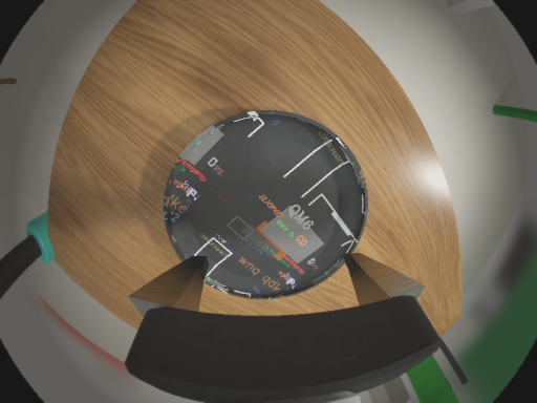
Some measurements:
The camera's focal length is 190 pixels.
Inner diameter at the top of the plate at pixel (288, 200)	18 cm
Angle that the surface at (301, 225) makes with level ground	0 degrees
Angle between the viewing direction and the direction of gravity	21 degrees
